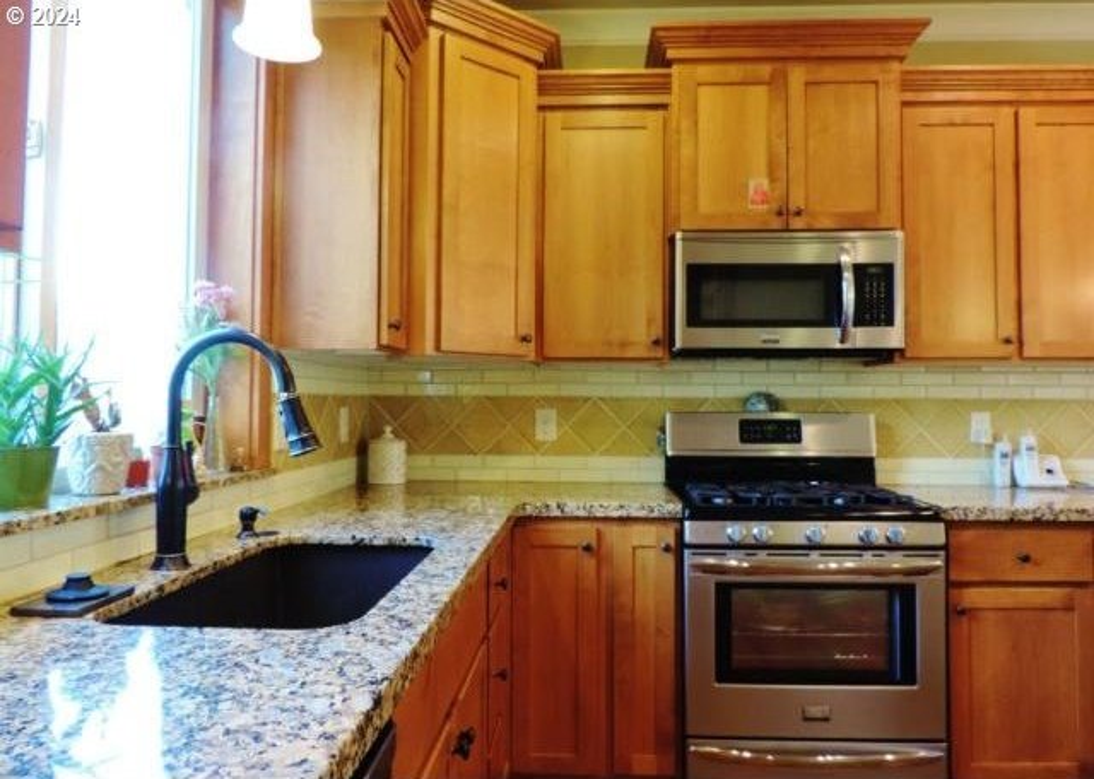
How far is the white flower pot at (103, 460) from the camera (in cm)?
133.7
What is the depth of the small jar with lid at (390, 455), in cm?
259.0
